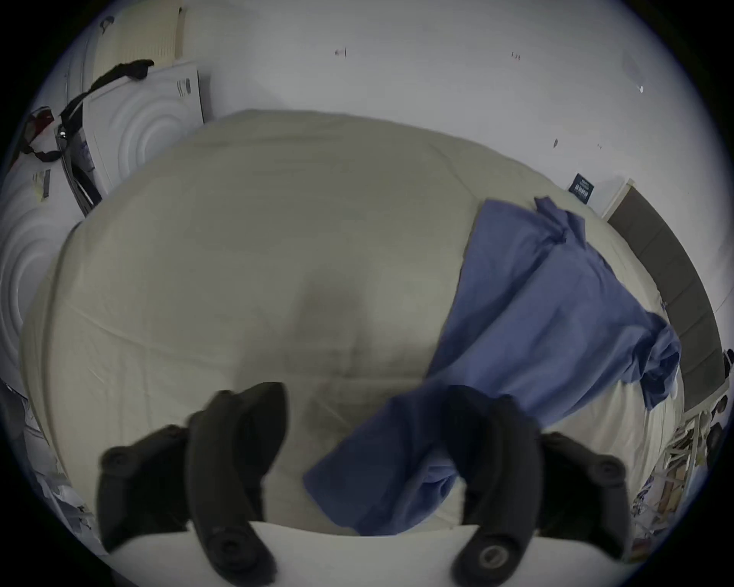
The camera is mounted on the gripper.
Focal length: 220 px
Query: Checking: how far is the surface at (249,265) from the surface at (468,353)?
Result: ~0.187 m
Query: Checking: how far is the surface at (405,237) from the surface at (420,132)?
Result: ~0.565 m
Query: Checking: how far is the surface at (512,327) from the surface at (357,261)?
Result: ~0.141 m
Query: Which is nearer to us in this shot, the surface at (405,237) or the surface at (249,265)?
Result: The surface at (249,265)
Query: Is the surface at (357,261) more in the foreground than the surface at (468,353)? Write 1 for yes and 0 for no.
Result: 0
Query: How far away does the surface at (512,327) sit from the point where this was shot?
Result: ~0.152 m
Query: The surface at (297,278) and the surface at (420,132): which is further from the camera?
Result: The surface at (420,132)
